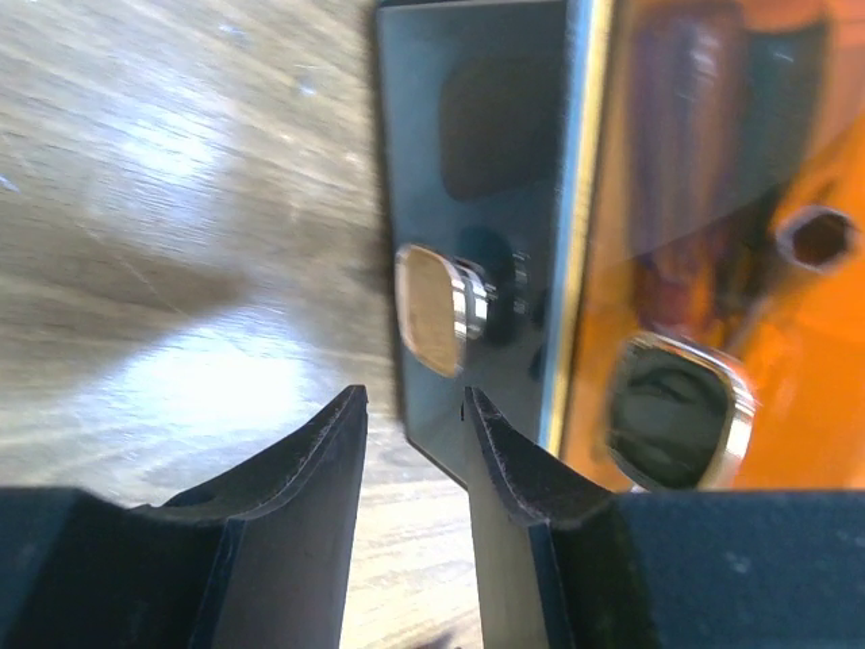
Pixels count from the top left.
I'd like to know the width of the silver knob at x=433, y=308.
Around 2.8 centimeters
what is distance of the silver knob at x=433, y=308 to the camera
Around 14.6 centimeters
